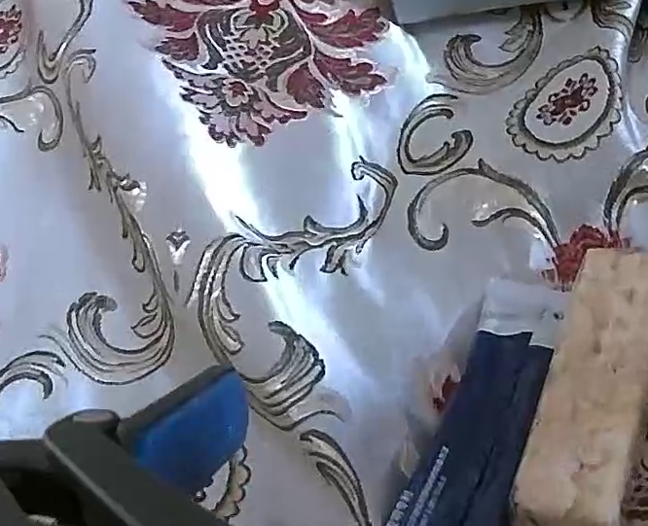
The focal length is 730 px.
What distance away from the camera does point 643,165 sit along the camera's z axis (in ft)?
0.962

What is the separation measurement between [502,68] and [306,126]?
11.8 cm

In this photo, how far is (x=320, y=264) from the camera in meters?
0.329

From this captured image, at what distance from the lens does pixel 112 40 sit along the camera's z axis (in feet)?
1.244

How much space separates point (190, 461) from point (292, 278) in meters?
0.200

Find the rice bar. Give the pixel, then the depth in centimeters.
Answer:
(600, 399), 22.4 centimeters

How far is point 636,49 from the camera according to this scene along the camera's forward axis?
13.91 inches

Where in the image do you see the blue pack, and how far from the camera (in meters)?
[484,447], 0.242 meters

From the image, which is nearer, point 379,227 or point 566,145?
point 566,145

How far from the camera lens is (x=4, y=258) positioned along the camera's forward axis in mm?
343

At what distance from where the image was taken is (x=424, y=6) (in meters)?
0.399

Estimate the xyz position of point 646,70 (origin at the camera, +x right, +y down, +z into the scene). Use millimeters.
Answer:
(163, -99, 333)

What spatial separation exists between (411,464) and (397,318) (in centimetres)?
7.7

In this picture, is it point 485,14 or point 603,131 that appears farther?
point 485,14

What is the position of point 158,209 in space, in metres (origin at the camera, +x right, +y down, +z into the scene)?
(-0.076, -0.023, 0.321)

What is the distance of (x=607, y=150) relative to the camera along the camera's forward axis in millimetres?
301

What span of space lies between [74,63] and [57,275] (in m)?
0.116

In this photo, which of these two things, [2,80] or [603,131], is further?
[2,80]

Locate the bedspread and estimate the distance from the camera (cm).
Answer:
[240,193], 34.0 cm

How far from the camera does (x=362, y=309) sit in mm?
312
